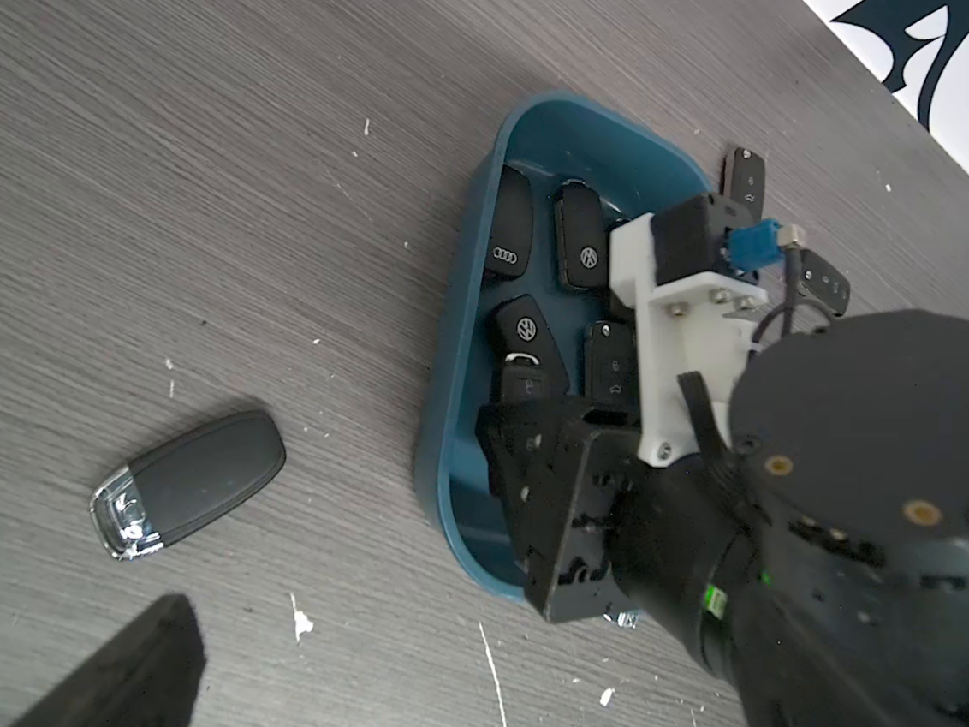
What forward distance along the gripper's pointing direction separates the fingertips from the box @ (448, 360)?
The box @ (448, 360): 17.4 cm.
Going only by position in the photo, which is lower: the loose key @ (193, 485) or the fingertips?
The fingertips are lower in the photo.
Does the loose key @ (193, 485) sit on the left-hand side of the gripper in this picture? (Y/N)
Y
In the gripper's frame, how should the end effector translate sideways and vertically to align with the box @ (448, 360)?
To line the gripper up with the box @ (448, 360) in its own frame, it should move 0.5 cm left and 6.0 cm down.
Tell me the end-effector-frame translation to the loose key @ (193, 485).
It's 11.6 cm left, 9.3 cm down and 13.0 cm forward.
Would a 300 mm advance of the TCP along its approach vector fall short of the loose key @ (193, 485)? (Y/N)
N
